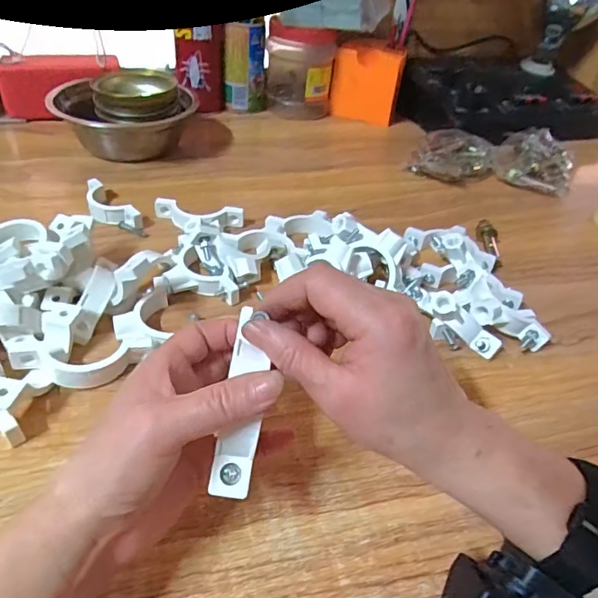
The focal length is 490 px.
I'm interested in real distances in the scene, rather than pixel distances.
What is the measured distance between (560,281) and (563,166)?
0.762 feet

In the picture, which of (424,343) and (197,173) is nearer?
(424,343)

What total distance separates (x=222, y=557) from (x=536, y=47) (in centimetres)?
95.6

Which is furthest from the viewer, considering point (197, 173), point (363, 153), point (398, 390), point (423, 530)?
point (363, 153)

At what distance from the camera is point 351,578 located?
0.834ft

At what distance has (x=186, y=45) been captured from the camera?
26.37 inches

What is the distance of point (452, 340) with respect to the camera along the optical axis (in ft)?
1.26

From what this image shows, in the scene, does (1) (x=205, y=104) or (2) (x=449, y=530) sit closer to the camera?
(2) (x=449, y=530)

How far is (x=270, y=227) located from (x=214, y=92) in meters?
0.35

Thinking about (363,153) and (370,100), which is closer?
(363,153)

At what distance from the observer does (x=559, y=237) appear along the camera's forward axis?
54.8cm

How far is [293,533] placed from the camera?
10.61 inches

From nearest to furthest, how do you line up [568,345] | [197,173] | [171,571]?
[171,571] < [568,345] < [197,173]

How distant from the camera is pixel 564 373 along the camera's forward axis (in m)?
0.37

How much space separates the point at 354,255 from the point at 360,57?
0.44 m

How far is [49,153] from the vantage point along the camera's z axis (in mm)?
607

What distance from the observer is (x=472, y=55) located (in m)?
0.85

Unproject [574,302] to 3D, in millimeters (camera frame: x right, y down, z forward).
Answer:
(255, 3, 455)

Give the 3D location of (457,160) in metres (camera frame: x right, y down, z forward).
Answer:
(0.206, -0.179, 0.636)

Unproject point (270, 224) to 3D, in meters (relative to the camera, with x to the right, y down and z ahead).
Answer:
(-0.028, -0.073, 0.482)

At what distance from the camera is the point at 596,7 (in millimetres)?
767

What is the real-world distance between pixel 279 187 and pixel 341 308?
1.274ft

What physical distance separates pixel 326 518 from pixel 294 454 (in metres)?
0.04
